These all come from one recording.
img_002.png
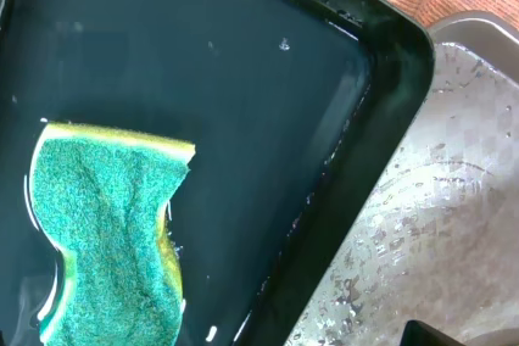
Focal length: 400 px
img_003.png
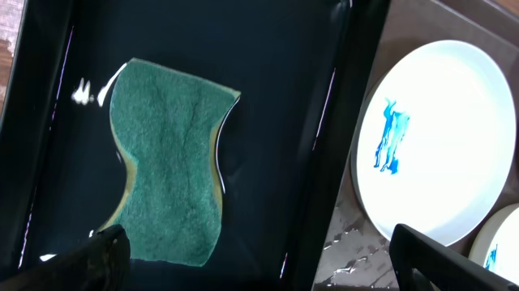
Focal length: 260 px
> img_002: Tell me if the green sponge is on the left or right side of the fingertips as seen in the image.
left
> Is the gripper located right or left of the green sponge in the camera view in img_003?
right
